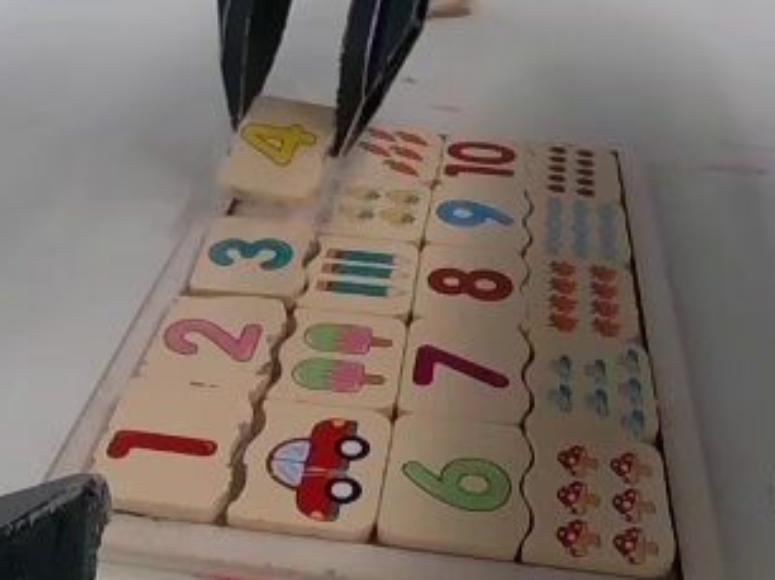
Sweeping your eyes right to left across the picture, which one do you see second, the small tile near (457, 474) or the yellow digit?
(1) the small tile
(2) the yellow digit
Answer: 2
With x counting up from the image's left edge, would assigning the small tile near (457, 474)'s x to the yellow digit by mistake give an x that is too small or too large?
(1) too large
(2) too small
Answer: 1
